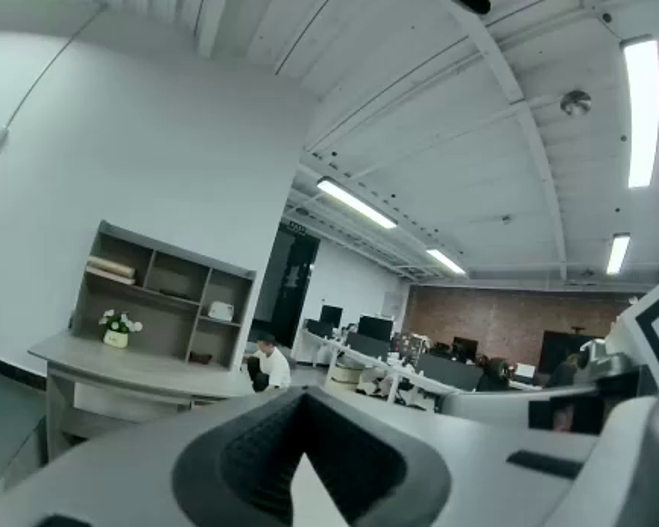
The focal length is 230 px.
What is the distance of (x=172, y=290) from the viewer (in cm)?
104.6

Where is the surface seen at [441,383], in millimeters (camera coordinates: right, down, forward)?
(1087, 1114, 1937)

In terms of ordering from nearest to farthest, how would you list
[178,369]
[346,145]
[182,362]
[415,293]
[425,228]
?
[178,369]
[182,362]
[346,145]
[425,228]
[415,293]

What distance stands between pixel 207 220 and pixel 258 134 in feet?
2.303

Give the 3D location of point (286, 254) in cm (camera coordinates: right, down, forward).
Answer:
(-94.3, -20.7, 494.8)

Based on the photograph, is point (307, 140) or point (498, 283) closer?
point (307, 140)

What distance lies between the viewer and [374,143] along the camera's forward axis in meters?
2.175

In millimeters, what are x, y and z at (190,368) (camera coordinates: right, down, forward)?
(-675, 515, 930)

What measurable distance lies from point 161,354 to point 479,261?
5352 millimetres

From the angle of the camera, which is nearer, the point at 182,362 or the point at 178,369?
the point at 178,369

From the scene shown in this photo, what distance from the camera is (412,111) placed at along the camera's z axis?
168.5 centimetres

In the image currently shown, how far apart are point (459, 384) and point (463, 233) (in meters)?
2.501

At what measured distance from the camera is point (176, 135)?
106.4cm

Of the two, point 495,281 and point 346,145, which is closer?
point 346,145

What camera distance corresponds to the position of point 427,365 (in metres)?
2.203

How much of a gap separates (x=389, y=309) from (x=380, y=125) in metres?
4.495

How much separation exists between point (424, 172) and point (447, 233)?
161.8 cm

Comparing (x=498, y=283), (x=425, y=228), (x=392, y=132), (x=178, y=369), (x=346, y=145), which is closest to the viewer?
(x=178, y=369)

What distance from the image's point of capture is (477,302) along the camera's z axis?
469.9cm

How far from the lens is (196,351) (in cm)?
109.6

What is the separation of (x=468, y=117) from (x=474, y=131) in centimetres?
17.1

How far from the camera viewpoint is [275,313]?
4.758 metres

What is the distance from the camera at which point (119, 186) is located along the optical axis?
0.876 m
